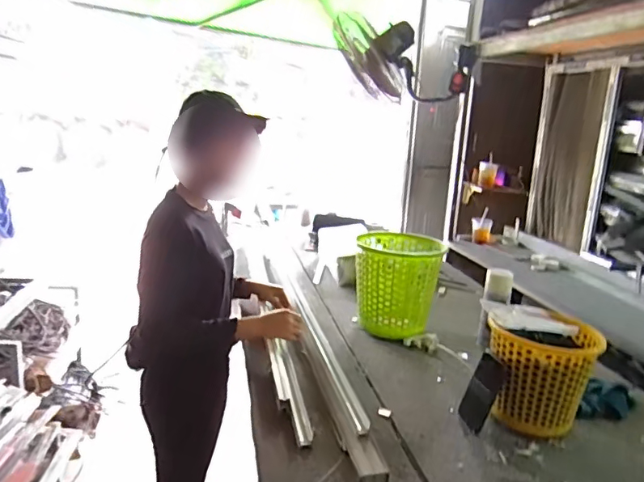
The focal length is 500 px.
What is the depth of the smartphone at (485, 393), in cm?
98.2
